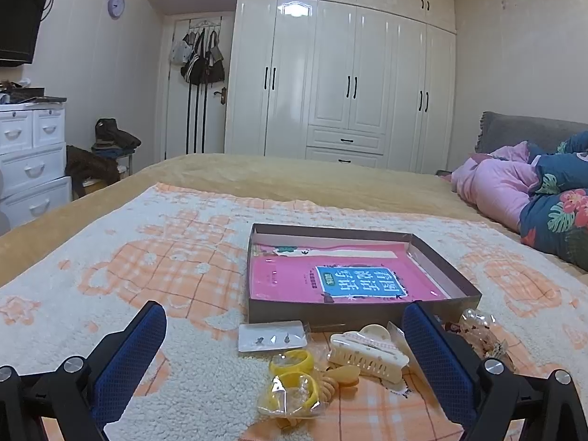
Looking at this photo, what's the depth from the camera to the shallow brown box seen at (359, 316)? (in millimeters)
290 millimeters
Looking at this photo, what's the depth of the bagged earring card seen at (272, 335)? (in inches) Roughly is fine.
10 inches
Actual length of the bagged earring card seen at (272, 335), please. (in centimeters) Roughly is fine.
6 centimeters
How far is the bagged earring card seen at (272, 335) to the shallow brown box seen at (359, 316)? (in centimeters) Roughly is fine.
10 centimeters
